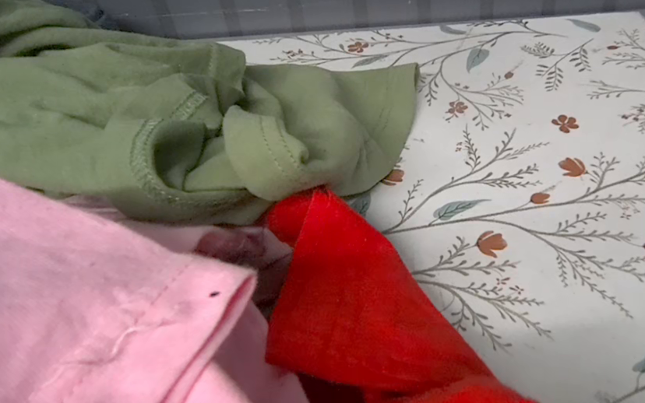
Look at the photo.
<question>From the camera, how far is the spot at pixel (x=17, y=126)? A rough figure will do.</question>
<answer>It's roughly 0.23 meters from the lens.</answer>
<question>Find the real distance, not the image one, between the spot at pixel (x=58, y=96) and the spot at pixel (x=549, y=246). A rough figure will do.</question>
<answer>Roughly 0.23 meters in a straight line.</answer>
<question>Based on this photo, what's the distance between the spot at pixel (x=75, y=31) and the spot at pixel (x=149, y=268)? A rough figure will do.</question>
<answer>approx 0.19 meters</answer>
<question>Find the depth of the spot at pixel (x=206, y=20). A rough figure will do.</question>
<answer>It's roughly 0.49 meters from the lens.</answer>
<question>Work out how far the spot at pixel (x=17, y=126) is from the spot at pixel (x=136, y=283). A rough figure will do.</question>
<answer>roughly 0.13 meters</answer>
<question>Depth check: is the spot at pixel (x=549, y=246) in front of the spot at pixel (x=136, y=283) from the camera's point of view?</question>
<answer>no</answer>
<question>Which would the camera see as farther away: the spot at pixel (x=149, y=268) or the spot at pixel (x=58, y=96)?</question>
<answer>The spot at pixel (x=58, y=96) is deeper.</answer>
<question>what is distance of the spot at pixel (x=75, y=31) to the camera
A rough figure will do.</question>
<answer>Roughly 0.28 meters from the viewpoint.</answer>
